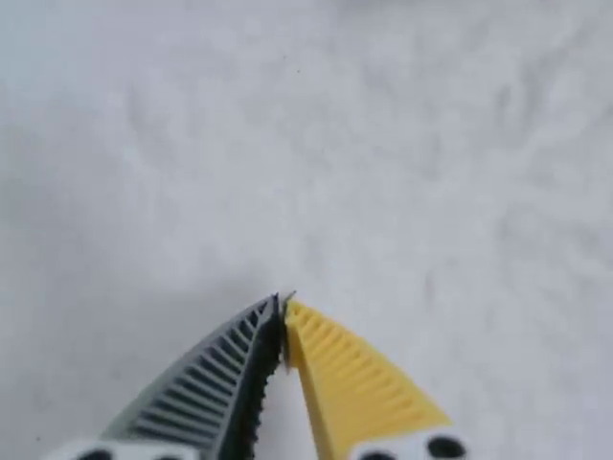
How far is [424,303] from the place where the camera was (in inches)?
5.33

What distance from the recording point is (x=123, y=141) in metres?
0.152

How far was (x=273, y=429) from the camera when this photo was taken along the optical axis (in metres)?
0.129

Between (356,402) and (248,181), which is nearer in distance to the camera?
(356,402)

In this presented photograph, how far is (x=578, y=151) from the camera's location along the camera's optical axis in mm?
136

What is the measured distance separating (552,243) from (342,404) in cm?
8.7

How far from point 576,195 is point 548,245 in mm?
18

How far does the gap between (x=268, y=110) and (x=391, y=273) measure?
0.223ft

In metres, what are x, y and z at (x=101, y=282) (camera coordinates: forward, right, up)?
(0.146, -0.070, -0.017)

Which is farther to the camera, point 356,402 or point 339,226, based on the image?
point 339,226

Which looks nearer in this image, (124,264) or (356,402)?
(356,402)

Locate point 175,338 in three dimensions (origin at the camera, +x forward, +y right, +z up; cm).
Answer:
(14.1, -4.4, -3.5)

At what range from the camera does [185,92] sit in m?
0.151

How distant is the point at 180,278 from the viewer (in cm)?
14.4

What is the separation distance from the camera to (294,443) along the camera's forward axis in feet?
0.424

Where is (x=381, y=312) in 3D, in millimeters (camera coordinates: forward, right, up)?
(136, 23, -26)

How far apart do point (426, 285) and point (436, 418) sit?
5.5cm

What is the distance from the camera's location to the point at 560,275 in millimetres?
133

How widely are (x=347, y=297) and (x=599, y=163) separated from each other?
8.9cm

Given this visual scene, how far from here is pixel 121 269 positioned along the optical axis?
5.76 inches

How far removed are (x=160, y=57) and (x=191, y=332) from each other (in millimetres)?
96
